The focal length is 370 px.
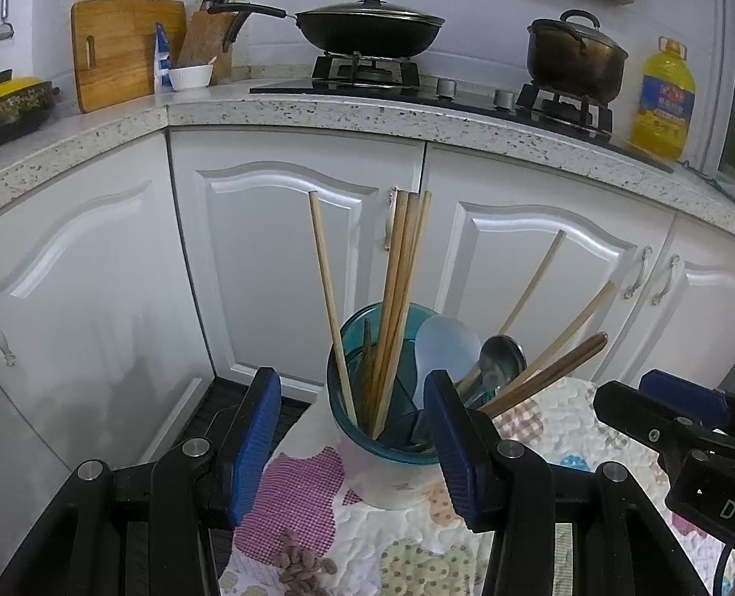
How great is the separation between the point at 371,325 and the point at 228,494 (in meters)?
0.21

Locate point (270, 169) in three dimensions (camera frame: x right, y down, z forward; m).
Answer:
(-0.154, -0.207, 0.553)

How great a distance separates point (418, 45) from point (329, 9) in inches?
7.81

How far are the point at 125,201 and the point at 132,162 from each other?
65mm

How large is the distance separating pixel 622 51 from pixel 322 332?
0.87 m

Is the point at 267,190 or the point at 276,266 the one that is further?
the point at 276,266

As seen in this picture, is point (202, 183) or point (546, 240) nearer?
point (546, 240)

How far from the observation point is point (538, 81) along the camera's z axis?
2.005 ft

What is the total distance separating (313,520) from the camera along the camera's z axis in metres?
0.27

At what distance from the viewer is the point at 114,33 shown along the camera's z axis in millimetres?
524

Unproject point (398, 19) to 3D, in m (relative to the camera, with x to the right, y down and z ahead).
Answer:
(0.064, -0.520, 0.544)

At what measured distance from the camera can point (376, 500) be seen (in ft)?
0.88

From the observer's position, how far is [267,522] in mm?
259

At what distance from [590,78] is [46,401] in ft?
3.57

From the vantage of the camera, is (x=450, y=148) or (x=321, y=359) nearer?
(x=450, y=148)

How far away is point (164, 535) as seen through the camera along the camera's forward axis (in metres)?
0.05

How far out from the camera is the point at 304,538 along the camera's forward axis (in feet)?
0.82

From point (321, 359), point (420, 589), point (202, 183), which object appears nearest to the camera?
point (420, 589)

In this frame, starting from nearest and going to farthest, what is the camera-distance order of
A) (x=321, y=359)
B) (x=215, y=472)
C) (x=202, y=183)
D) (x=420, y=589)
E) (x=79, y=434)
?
(x=215, y=472)
(x=420, y=589)
(x=79, y=434)
(x=202, y=183)
(x=321, y=359)

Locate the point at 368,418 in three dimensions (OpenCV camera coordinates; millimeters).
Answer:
(1, 95, 279)

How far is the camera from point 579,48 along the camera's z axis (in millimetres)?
486

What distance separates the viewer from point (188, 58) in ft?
2.37

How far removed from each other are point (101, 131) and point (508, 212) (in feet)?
1.98
